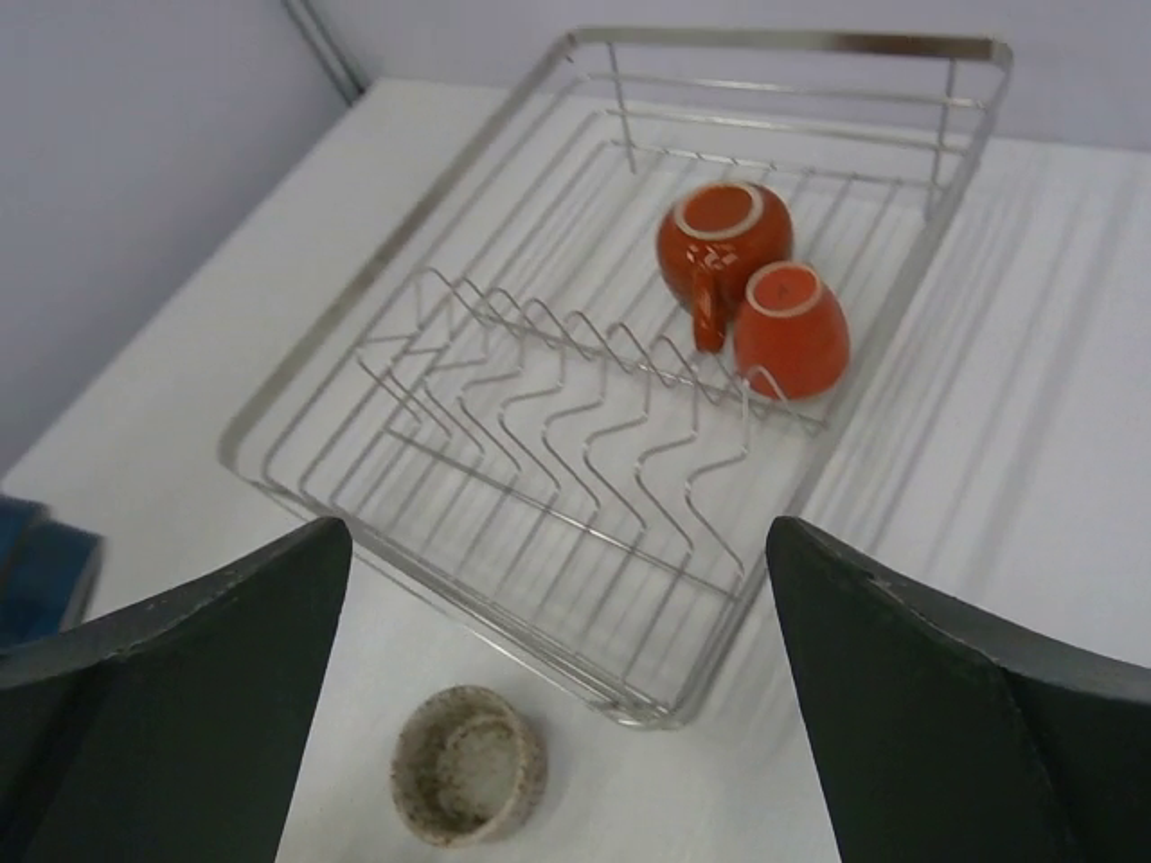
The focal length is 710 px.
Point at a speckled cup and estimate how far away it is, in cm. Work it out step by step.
Location: (470, 763)
Edge pixels: (411, 718), (519, 826)
Apparent size = √((519 − 411)² + (826 − 718)²) = 153 px
True size ≈ 7.5 cm
Distance from the camera = focal length × true size ÷ apparent size = 710 × 7.5 ÷ 153 = 34.8 cm
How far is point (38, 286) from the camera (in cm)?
67.5
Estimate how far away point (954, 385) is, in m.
0.396
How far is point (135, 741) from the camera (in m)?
0.077
